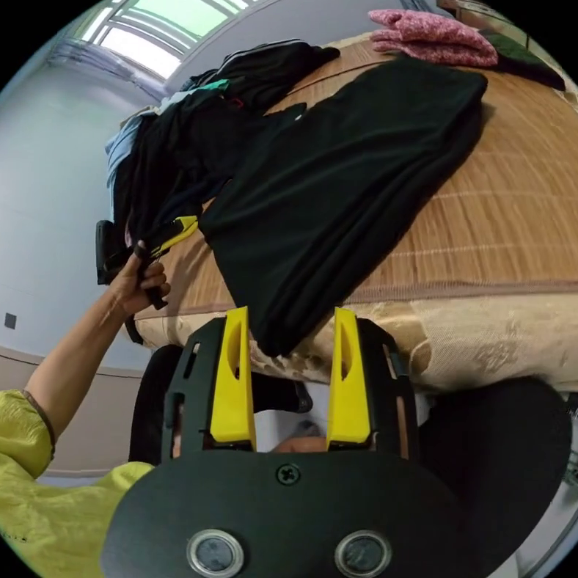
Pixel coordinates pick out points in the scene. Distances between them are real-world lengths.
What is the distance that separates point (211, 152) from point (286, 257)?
43.8cm

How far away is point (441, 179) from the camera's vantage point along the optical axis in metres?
0.170

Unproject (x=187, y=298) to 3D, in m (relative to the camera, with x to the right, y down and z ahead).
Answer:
(-0.201, 0.013, 0.375)

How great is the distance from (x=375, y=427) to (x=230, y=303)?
260 mm

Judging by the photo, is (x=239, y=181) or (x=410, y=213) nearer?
(x=410, y=213)

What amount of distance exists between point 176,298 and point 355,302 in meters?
0.376

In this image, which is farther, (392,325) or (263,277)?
(263,277)

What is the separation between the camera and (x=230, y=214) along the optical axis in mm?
310

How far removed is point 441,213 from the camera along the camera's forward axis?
0.530 feet

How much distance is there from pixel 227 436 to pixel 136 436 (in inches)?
15.90

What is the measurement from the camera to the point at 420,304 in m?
0.151

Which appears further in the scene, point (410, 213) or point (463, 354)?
point (410, 213)

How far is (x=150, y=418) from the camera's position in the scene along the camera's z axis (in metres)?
0.278

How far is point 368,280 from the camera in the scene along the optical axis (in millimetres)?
185

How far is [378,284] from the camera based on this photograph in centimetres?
17.8

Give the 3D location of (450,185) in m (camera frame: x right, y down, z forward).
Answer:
(0.168, -0.117, 0.162)

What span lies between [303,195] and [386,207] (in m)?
0.101

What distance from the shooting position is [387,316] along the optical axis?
165mm

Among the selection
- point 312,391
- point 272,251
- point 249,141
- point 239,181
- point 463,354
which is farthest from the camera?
point 312,391

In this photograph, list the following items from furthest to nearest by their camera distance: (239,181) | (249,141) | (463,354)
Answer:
(249,141), (239,181), (463,354)

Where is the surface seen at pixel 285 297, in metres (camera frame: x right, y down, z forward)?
(-0.003, 0.008, 0.203)

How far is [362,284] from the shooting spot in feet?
0.613

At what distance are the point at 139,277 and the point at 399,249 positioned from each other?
37.4 cm
